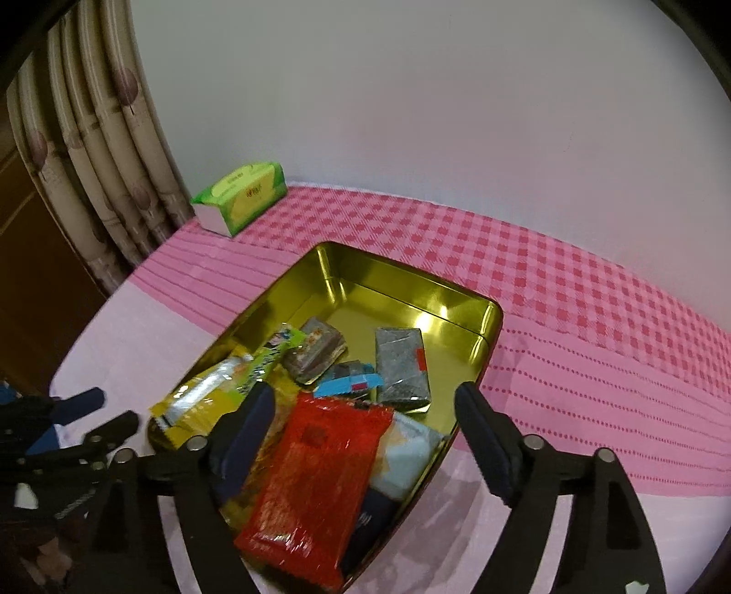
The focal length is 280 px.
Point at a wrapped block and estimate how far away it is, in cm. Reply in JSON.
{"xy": [402, 365], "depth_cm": 18.8}
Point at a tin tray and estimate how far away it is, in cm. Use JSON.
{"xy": [474, 311], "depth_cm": 20.7}
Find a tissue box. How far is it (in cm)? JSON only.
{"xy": [239, 199], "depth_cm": 35.5}
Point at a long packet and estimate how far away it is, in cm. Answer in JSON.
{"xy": [315, 484], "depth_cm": 12.3}
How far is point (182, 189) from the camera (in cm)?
69.1
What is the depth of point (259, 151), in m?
0.451
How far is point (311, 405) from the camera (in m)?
0.159
